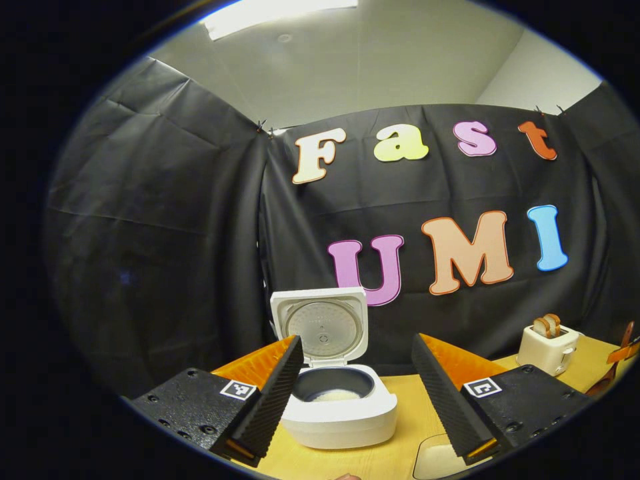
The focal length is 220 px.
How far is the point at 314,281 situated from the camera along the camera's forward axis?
0.864m

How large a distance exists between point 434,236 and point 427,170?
0.976 feet

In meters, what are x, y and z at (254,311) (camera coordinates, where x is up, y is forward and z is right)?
(-0.333, 0.818, -0.284)

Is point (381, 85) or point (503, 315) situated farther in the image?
point (381, 85)

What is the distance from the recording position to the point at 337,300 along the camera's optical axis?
46.4 centimetres

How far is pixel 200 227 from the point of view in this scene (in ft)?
2.115

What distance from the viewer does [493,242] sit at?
1.781ft

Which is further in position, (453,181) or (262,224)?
(262,224)

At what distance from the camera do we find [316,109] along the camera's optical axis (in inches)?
43.30

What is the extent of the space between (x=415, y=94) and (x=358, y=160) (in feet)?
3.107

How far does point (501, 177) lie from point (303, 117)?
3.712 feet

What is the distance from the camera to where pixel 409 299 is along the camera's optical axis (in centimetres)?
66.6

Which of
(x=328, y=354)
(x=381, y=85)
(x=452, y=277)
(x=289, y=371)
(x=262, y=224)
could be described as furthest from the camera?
(x=381, y=85)

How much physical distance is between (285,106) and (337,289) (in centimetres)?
134.0

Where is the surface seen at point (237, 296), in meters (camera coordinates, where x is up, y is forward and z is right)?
(-0.240, 0.751, -0.325)

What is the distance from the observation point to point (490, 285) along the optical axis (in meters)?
0.538

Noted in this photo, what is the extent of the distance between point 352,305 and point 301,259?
461 mm

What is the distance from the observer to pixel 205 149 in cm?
66.1

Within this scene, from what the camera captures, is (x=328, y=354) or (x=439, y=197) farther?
(x=439, y=197)

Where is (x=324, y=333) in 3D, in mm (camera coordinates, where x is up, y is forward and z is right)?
(-265, 487, 3)

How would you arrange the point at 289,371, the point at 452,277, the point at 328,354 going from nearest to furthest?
the point at 289,371, the point at 328,354, the point at 452,277

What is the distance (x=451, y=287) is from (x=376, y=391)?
46.4 centimetres

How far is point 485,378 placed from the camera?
0.056m
